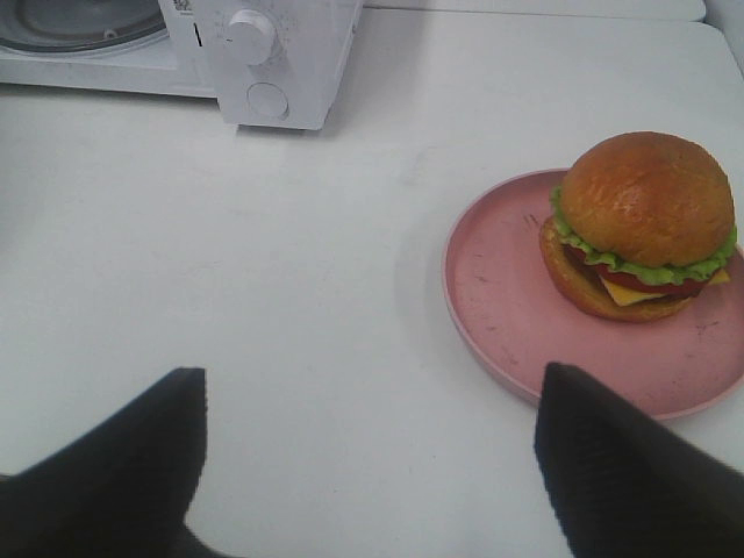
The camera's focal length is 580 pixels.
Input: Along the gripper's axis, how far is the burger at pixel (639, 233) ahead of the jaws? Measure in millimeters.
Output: Around 221 mm forward.
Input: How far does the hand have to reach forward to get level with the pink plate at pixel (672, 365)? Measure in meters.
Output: Estimated 0.227 m.
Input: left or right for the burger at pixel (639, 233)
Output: Going by the photo, right.
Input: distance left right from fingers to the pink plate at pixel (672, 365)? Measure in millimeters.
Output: About 201 mm to the right.
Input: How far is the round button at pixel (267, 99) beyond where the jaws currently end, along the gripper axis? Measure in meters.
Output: About 0.410 m along the axis.
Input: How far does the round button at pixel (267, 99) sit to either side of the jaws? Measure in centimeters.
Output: About 8.0 cm to the left.
